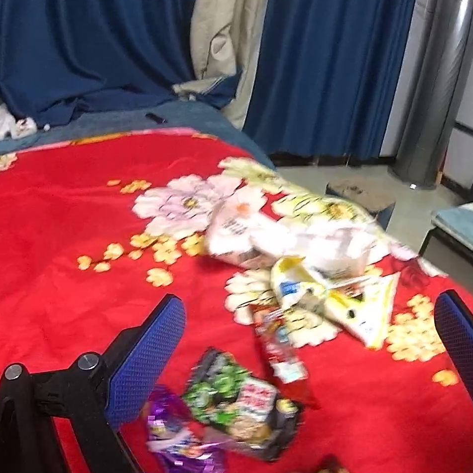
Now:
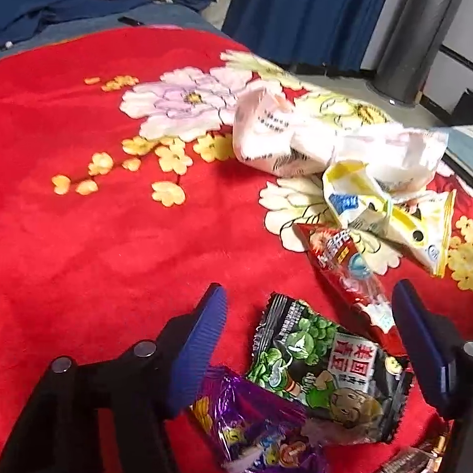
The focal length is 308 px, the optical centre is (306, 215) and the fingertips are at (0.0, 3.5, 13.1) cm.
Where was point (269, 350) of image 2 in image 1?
[199, 383]
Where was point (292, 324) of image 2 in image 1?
[218, 368]
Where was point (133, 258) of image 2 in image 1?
[125, 317]
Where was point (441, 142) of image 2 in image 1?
[374, 233]
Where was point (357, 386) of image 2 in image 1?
[255, 416]
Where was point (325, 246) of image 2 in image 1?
[263, 320]
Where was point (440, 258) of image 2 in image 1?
[376, 333]
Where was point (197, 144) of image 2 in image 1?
[185, 242]
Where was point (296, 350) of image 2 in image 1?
[218, 386]
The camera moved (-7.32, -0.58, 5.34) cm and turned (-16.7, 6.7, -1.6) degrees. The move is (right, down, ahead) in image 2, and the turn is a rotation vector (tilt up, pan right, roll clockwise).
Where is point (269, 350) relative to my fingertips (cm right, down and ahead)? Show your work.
In image 1: (199, 383)
Lens distortion: too large to triangulate
Depth by eye ≈ 12.5 cm
Right of the camera ≈ -1.6 cm
Down from the camera ≈ 5.9 cm
From the fingertips = (right, down, depth) - fingertips = (-1.6, 5.9, 12.5) - (0.0, 3.5, 13.1) = (-1.6, 2.4, -0.6) cm
Would the fingertips close on that exact spot? no
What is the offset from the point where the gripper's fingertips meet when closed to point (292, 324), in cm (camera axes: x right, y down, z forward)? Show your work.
In image 1: (218, 368)
Lens distortion: too large to triangulate
Depth by eye ≈ 13.3 cm
Right of the camera ≈ -0.6 cm
Down from the camera ≈ 5.0 cm
From the fingertips = (right, down, depth) - fingertips = (-0.6, 5.0, 13.3) - (0.0, 3.5, 13.1) = (-0.6, 1.5, 0.2) cm
Would the fingertips close on that exact spot? maybe
